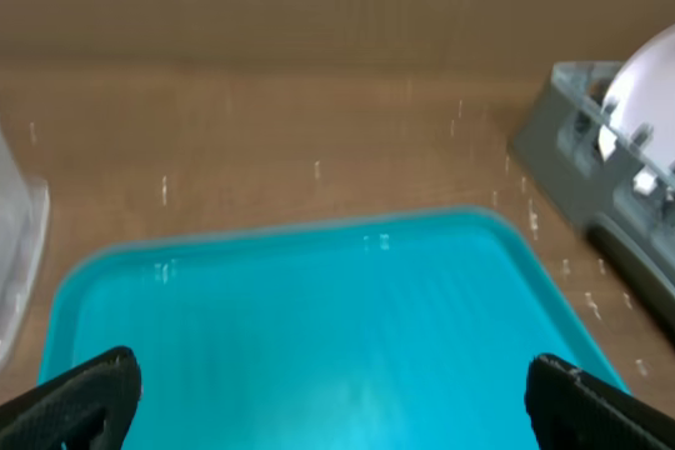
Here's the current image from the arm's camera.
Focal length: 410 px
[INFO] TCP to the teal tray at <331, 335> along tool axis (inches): 7.1
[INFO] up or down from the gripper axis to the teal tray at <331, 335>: down
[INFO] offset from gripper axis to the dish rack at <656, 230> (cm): 29.4 right / 9.3 down
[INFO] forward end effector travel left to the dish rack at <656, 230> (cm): 25.9
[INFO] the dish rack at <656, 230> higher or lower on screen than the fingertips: higher
